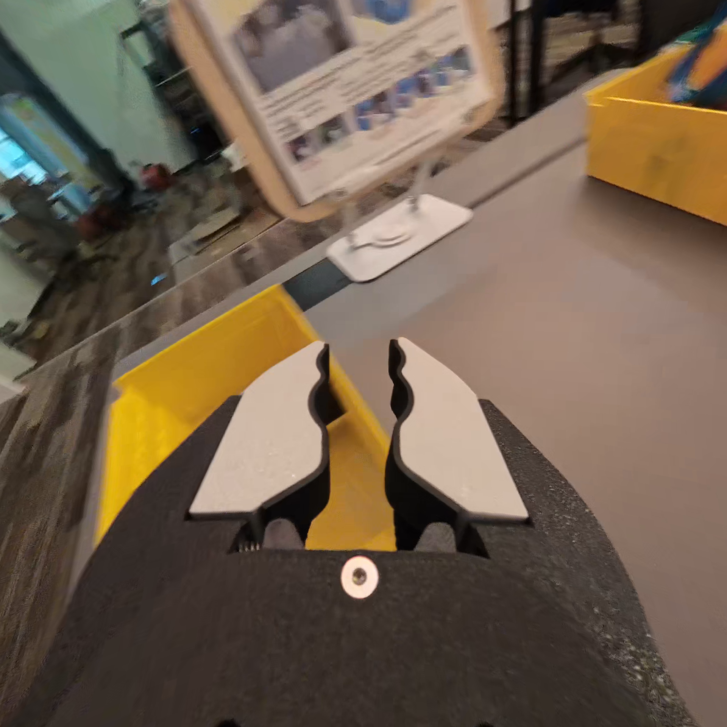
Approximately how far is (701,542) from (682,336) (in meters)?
0.18

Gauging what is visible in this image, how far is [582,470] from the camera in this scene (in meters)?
0.24

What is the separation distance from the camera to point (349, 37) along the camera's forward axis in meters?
0.33

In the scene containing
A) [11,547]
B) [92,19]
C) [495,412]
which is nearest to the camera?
[495,412]

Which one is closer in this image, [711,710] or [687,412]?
[711,710]

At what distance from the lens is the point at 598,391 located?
0.894 ft

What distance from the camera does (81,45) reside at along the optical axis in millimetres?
4325

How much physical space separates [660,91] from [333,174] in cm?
46.3

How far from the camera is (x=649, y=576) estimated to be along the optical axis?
0.638 feet

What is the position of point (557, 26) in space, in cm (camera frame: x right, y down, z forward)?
(203.8, -354.8, 320.9)

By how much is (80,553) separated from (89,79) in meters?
7.17

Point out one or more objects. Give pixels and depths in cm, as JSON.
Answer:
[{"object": "grey table", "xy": [551, 354], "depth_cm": 30.9}]

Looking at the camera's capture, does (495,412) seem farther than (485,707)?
Yes

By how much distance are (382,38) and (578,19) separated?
4.67 metres

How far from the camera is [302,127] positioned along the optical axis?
348 millimetres

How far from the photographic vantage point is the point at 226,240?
9.318ft

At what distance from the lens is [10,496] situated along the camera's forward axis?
163.5 centimetres

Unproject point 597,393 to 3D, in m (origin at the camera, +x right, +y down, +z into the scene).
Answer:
(0.208, 0.027, 0.271)
